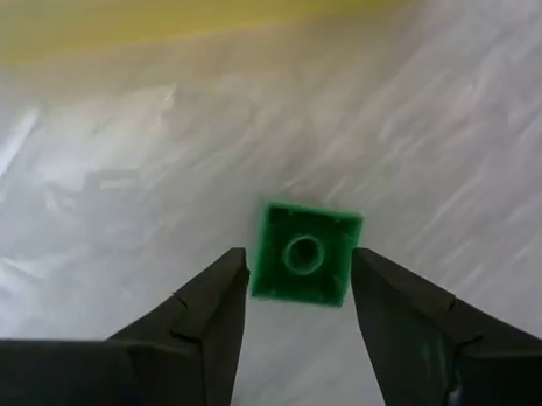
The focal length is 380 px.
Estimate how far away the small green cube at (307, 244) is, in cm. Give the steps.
Actual span ≈ 3.2 cm
Edge pixels: (299, 301), (313, 207)
Span in the image = √((313 - 299)² + (301 - 207)²) = 95 px
Depth = focal length × actual span / span in the image = 380 × 3.2 / 95 = 12.8 cm
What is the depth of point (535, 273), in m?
0.167
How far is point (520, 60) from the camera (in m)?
0.146
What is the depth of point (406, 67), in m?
0.140
